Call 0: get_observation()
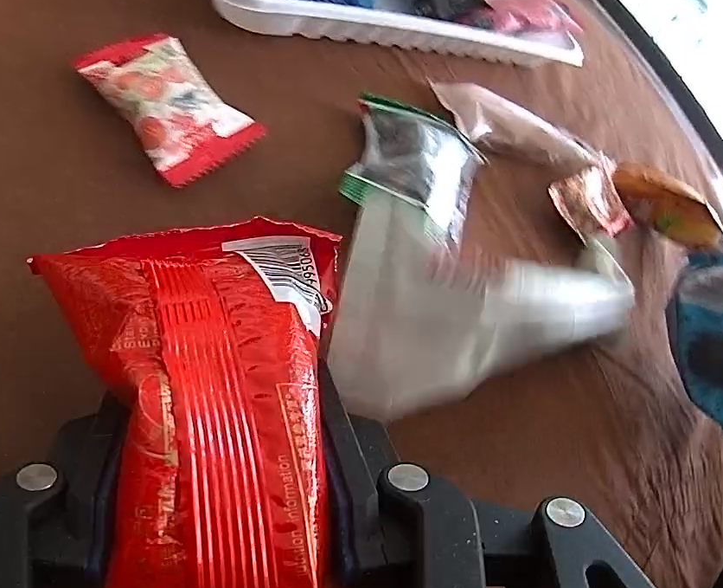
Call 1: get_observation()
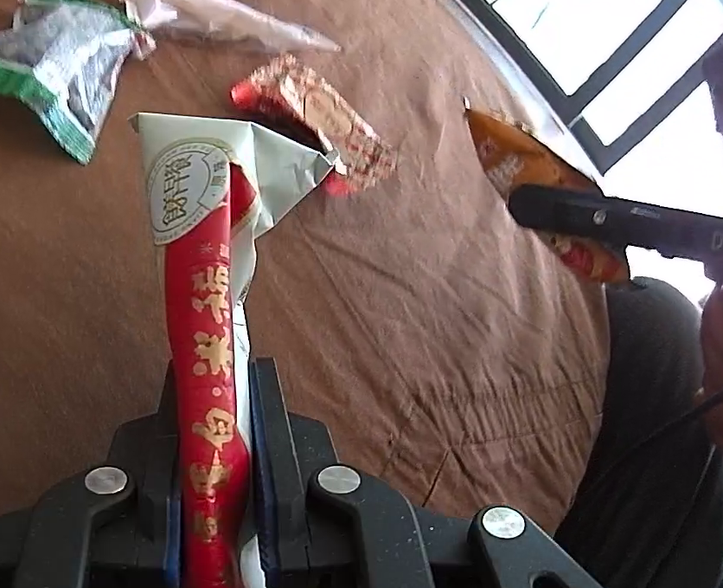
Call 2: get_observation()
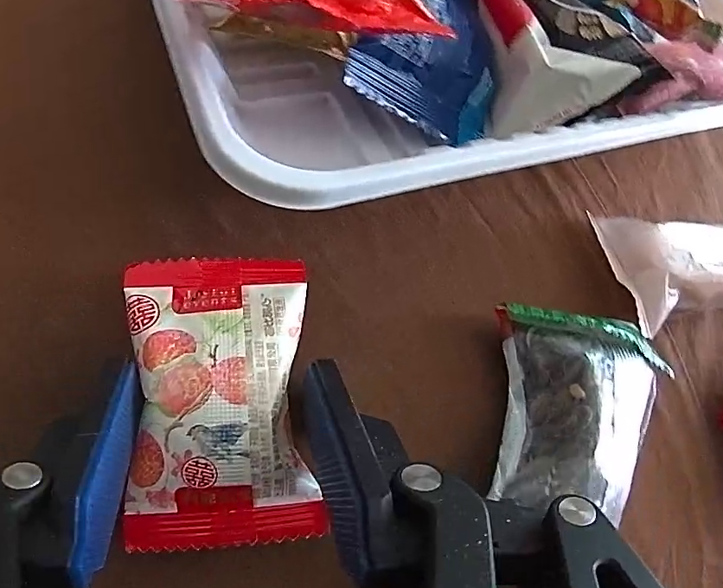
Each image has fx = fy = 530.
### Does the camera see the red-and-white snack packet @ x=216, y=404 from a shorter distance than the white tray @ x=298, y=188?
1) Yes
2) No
1)

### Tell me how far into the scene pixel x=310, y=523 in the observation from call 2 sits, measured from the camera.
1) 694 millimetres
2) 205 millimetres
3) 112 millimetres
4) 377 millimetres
3)

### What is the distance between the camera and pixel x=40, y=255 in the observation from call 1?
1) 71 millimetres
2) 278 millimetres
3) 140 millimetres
3)

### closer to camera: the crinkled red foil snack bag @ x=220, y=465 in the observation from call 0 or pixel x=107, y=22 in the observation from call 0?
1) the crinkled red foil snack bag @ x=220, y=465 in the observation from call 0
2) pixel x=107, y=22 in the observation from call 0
1)

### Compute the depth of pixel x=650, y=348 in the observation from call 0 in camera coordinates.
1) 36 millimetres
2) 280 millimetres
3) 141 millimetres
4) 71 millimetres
2)

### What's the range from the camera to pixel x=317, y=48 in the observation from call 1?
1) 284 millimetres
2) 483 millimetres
1)

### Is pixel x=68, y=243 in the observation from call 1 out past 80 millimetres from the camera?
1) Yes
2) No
1)

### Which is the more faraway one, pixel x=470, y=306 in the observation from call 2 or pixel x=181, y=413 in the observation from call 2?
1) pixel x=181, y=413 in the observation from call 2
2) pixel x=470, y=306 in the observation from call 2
2)

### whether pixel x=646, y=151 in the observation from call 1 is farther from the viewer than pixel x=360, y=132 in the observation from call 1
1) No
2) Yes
2)

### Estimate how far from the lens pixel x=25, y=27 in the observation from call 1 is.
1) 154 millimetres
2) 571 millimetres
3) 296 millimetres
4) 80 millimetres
1)

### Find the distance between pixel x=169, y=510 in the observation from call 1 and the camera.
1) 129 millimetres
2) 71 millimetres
2)

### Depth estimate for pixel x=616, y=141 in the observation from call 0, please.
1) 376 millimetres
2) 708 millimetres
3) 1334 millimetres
1)

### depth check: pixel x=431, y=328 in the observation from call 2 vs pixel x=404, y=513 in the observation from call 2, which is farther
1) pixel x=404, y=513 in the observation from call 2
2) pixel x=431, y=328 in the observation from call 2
2)

